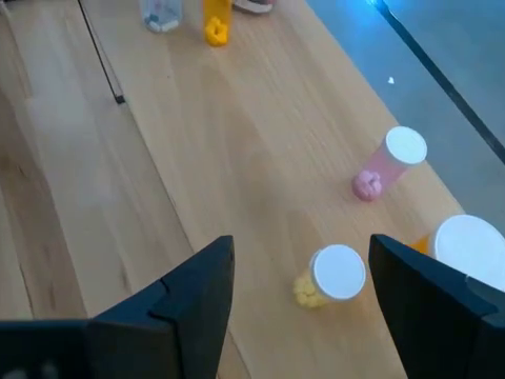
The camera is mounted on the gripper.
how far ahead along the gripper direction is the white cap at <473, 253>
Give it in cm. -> 5.8 cm
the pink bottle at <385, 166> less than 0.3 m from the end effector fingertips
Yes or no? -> Yes
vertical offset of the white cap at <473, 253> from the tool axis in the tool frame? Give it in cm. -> Down by 3.7 cm
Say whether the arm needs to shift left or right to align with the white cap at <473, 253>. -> Right
